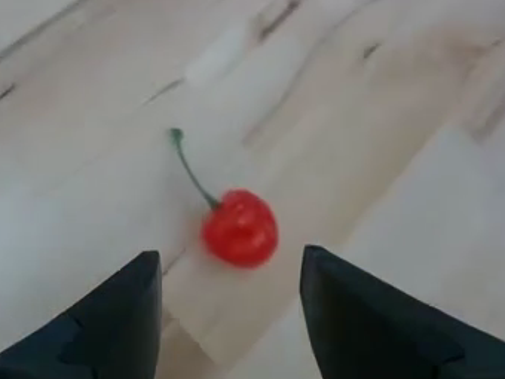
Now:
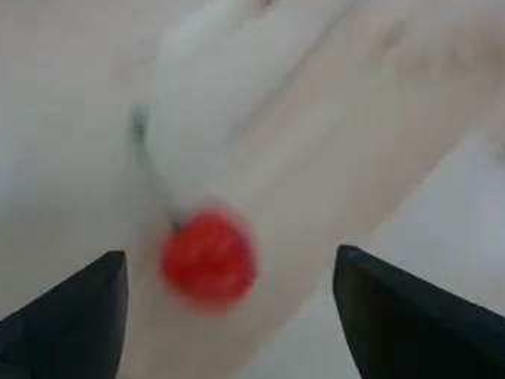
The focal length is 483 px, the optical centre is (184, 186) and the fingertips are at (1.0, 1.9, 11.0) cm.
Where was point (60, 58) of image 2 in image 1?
[111, 94]
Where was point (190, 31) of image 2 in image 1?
[206, 64]
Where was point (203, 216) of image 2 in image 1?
[231, 192]
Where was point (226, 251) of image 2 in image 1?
[247, 218]
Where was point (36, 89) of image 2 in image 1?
[97, 119]
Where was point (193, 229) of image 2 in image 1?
[222, 204]
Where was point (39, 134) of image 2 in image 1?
[101, 150]
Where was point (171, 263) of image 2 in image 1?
[207, 231]
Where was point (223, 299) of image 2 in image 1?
[249, 257]
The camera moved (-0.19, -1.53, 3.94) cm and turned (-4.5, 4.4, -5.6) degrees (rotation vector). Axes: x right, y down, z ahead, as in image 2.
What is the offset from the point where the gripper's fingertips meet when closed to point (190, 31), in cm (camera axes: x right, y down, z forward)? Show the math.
Same point in image 1: (206, 64)
Lens distortion: small
Corrected for the turn = (206, 64) rotated by (4.5, -4.4, 5.6) degrees = (183, 24)
Parallax in x = 183 - 190 = -7 px, too small to triangulate
Estimated depth ≈ 13.2 cm
Right of the camera = (x - centre x) × depth / focal length = (190 - 184) × 13.2 / 483 = 0.2 cm
Down from the camera = (y - centre y) × depth / focal length = (31 - 186) × 13.2 / 483 = -4.2 cm
From the fingertips = (right, down, depth) - fingertips = (0.2, -4.2, 13.2) - (1.0, 1.9, 11.0) = (-0.8, -6.1, 2.2) cm
Between the fingers? no
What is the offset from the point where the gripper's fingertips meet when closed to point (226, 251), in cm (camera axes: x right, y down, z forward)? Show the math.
Same point in image 1: (247, 218)
Lens distortion: small
Corrected for the turn = (247, 218) rotated by (4.5, -4.4, 5.6) degrees = (208, 184)
Parallax in y = 184 - 251 = -67 px
Pixels from centre = 184 - 186 = -2 px
Depth = (focal length × move down - pixels from centre × move ahead) / parallax = (483 × (-1.53) - (-2) × 3.94) / (-67) = (-738.99 - (-7.88)) / (-67) = -731.11 / (-67) = 10.9 cm
Right of the camera = (x - centre x) × depth / focal length = (226 - 184) × 10.9 / 483 = 0.9 cm
Down from the camera = (y - centre y) × depth / focal length = (251 - 186) × 10.9 / 483 = 1.5 cm
From the fingertips = (right, down, depth) - fingertips = (0.9, 1.5, 10.9) - (1.0, 1.9, 11.0) = (-0.1, -0.4, -0.1) cm
Between the fingers? yes
